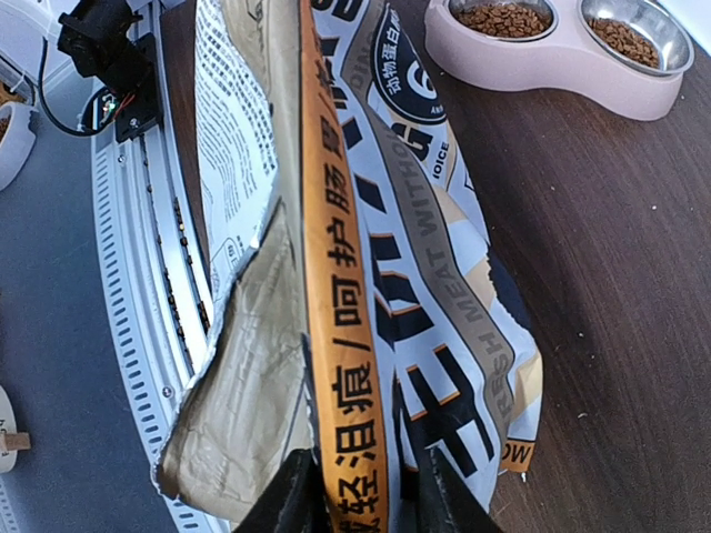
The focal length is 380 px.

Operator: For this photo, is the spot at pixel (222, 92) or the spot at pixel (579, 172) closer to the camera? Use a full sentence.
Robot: The spot at pixel (222, 92) and the spot at pixel (579, 172) differ in depth, and the closer of them is the spot at pixel (222, 92).
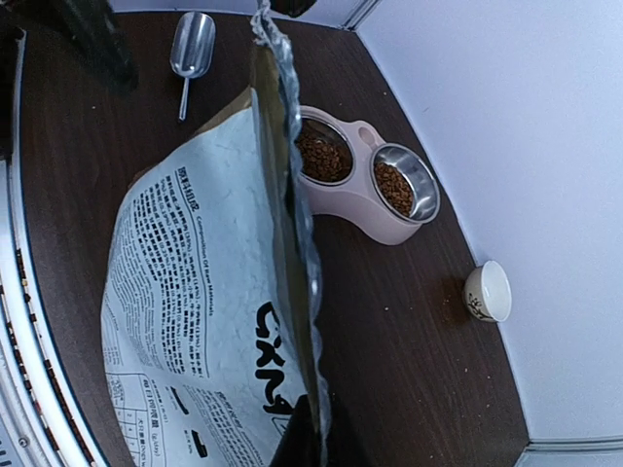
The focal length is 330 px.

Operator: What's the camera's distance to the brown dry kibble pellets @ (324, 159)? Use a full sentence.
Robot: The z-distance from the camera to the brown dry kibble pellets @ (324, 159) is 17.8 inches.
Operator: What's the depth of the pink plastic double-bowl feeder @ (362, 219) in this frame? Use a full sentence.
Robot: The pink plastic double-bowl feeder @ (362, 219) appears at a camera distance of 18.9 inches.
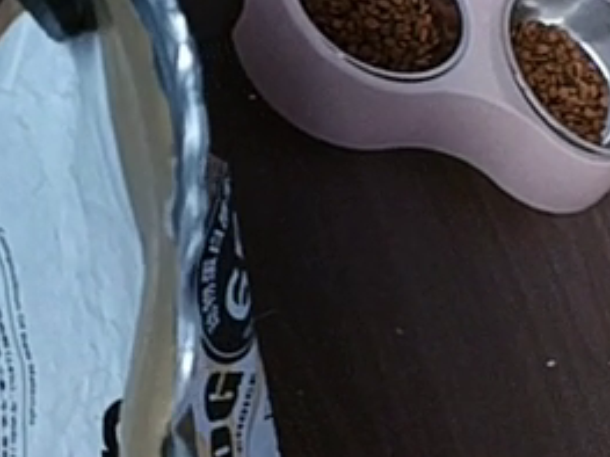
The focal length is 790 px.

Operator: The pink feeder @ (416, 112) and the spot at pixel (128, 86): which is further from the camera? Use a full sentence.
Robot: When the pink feeder @ (416, 112) and the spot at pixel (128, 86) are compared by camera distance, the farther is the pink feeder @ (416, 112).
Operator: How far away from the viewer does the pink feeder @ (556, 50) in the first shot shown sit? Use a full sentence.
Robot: The photo places the pink feeder @ (556, 50) in the first shot shown at a depth of 11.3 inches.
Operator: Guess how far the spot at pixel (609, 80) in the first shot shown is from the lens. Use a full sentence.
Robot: In camera coordinates, the spot at pixel (609, 80) in the first shot shown has a depth of 11.3 inches.
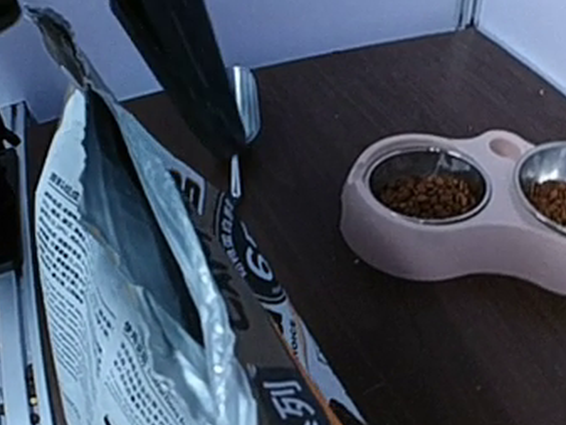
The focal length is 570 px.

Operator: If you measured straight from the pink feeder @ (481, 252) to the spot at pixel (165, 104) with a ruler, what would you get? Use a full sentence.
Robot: The spot at pixel (165, 104) lies at a distance from the pink feeder @ (481, 252) of about 17.1 inches.
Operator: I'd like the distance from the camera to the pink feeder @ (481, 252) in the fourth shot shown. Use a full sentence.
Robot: The range from the camera to the pink feeder @ (481, 252) in the fourth shot shown is 19.1 inches.
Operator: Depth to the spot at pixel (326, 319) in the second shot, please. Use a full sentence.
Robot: In camera coordinates, the spot at pixel (326, 319) in the second shot has a depth of 16.3 inches.
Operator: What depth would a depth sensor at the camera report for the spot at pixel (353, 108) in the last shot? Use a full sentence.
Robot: The spot at pixel (353, 108) in the last shot has a depth from the camera of 27.3 inches.
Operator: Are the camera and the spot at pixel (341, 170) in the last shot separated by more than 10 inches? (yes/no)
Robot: Yes
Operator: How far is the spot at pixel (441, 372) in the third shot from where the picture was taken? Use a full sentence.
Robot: The estimated depth of the spot at pixel (441, 372) in the third shot from the camera is 17.8 inches.
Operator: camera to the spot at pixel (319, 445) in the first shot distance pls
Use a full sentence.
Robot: Measured from the camera, the spot at pixel (319, 445) in the first shot is 2.9 inches away.
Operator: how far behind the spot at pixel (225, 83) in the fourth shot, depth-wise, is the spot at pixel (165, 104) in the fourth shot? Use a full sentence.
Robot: The depth gap between the spot at pixel (225, 83) in the fourth shot and the farther spot at pixel (165, 104) in the fourth shot is 23.3 inches.
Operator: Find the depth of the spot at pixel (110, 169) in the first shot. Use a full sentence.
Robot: The camera is separated from the spot at pixel (110, 169) in the first shot by 14.9 inches.
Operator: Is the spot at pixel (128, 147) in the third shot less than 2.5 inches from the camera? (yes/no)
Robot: No
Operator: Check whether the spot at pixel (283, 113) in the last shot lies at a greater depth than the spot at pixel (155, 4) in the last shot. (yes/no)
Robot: Yes
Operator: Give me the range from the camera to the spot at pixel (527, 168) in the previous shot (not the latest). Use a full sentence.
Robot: Along the camera's viewing axis, the spot at pixel (527, 168) in the previous shot (not the latest) is 19.4 inches out.
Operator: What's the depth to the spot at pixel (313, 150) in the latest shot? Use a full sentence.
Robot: The depth at the spot at pixel (313, 150) in the latest shot is 25.0 inches.
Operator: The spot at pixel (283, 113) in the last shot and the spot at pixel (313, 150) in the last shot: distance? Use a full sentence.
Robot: The spot at pixel (283, 113) in the last shot and the spot at pixel (313, 150) in the last shot sit about 3.2 inches from each other.
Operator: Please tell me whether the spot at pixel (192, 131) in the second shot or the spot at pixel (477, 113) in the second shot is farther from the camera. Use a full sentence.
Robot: Ranking the spot at pixel (192, 131) in the second shot and the spot at pixel (477, 113) in the second shot by depth, the farther comes out as the spot at pixel (477, 113) in the second shot.
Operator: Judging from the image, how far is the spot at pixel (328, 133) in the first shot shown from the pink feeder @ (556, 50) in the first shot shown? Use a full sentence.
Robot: Going straight from the spot at pixel (328, 133) in the first shot shown to the pink feeder @ (556, 50) in the first shot shown covers 13.1 inches.
